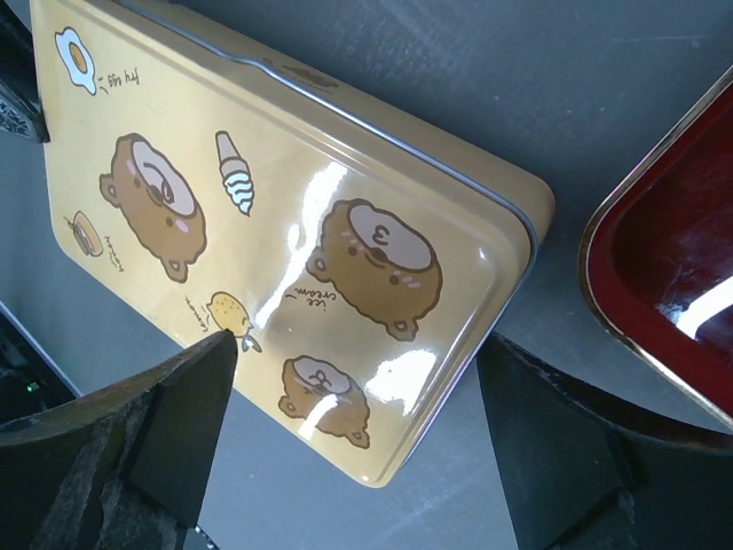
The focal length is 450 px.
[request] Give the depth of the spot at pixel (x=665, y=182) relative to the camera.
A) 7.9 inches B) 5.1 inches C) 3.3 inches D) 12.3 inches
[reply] B
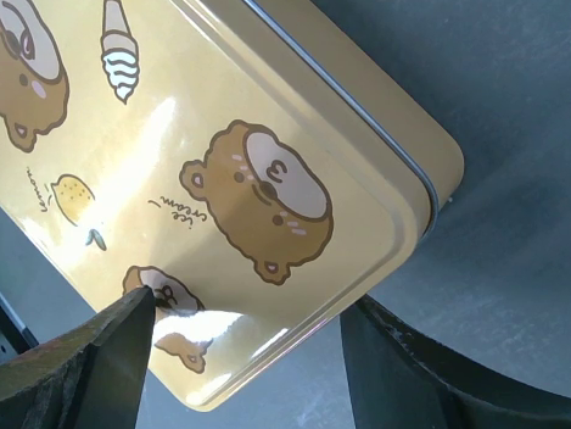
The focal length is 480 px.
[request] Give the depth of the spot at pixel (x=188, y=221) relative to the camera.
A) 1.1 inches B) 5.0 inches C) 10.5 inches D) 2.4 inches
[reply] B
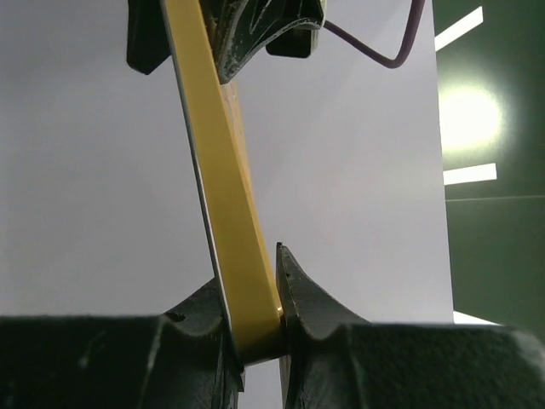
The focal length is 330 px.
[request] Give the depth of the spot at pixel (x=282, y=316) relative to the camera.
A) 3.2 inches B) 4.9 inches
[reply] A
